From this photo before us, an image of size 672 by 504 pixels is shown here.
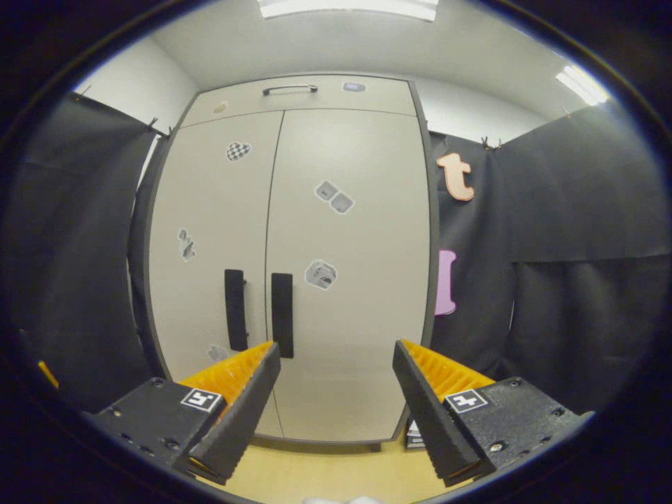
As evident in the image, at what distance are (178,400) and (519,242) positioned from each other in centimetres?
126.3

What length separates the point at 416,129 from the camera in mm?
352

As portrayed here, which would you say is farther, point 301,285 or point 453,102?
point 453,102

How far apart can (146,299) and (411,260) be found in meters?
0.507

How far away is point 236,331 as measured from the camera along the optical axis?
29.5cm

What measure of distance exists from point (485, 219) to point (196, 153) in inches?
45.52

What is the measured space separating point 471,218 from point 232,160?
997 millimetres

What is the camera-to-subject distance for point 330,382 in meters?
0.331

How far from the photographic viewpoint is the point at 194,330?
0.327 meters

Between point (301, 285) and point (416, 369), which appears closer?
point (416, 369)

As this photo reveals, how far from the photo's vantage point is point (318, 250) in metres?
0.340

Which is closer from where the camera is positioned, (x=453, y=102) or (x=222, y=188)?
(x=222, y=188)

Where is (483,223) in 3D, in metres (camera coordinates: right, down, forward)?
(0.710, -0.160, 0.911)

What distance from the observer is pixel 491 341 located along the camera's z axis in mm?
868

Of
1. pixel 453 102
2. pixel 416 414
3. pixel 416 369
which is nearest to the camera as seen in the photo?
pixel 416 414

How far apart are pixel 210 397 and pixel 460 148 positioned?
1343mm

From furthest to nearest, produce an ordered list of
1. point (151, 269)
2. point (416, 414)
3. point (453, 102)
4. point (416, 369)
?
point (453, 102) > point (151, 269) > point (416, 369) > point (416, 414)

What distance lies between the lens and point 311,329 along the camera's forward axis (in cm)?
33.4

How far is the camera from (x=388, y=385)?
1.093ft

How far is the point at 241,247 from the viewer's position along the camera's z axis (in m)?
0.338

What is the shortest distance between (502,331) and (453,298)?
0.414m

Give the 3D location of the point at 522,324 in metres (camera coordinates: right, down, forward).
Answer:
(0.927, 0.399, 0.772)

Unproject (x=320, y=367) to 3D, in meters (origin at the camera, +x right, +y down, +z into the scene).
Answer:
(-0.026, 0.219, 0.331)
